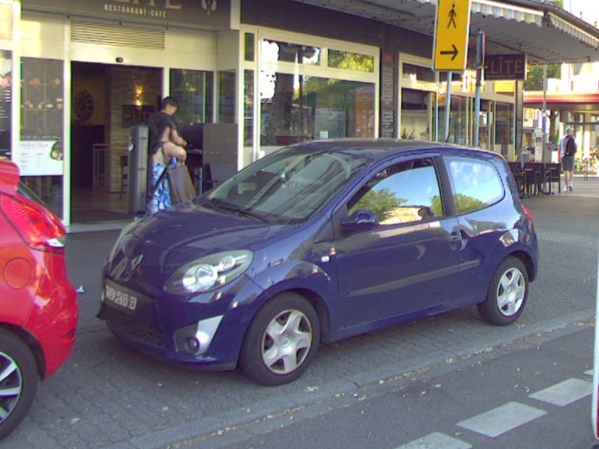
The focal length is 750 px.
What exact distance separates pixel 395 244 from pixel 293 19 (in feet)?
24.3

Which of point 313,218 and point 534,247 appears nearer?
point 313,218

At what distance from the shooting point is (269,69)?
12041 millimetres

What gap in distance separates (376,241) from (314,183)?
58cm

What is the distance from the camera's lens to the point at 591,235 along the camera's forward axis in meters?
11.1

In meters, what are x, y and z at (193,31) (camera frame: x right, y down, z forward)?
(-1.63, -2.86, 11.41)

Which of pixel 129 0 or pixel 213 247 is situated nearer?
pixel 213 247

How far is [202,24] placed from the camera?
11423 millimetres

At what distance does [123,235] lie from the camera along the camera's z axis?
5.29 metres

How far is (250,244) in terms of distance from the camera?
182 inches

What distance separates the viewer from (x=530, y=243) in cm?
626

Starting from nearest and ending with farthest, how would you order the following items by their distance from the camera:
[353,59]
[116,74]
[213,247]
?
[213,247] → [353,59] → [116,74]

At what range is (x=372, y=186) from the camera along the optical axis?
6281 millimetres

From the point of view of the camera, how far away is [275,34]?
38.0 ft

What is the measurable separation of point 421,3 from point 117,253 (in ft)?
28.5

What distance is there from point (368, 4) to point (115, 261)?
26.9 ft

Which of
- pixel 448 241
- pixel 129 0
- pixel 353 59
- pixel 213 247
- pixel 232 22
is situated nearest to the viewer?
pixel 213 247

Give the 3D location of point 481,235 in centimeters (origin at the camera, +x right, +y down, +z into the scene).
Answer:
(144, 9, 584)

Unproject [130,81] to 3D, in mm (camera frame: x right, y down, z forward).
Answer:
(-3778, -3095, 16879)

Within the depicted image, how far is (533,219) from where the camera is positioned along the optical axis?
6.38 metres

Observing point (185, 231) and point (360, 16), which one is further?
point (360, 16)

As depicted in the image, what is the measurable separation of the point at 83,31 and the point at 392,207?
6227 mm

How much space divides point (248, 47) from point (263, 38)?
32 centimetres
